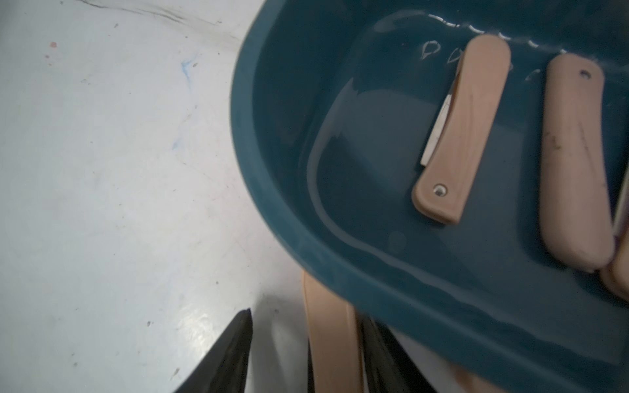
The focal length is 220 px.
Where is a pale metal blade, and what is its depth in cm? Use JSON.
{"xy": [437, 136], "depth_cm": 10.8}
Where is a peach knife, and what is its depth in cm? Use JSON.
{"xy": [332, 340], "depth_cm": 8.6}
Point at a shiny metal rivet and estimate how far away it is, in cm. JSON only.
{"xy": [440, 190], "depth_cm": 9.8}
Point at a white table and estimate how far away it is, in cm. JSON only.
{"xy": [102, 170], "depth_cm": 12.5}
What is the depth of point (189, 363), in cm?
9.7
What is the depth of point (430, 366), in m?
0.090
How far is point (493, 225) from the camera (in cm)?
10.1
